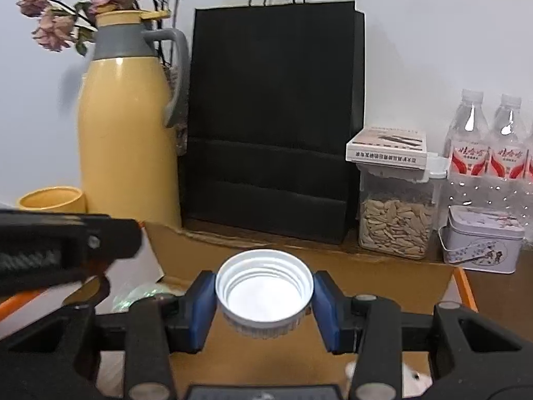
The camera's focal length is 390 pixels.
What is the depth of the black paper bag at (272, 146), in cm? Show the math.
Real size ≈ 32.0 cm
Opposite edges: (266, 231), (283, 5)
Apparent size = √((283 − 266)² + (231 − 5)²) = 227 px
Distance from the camera = focal length × real size / apparent size = 390 × 32.0 / 227 = 55.0 cm
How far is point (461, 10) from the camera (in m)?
0.476
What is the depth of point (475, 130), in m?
0.491
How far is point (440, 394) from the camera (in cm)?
5.3
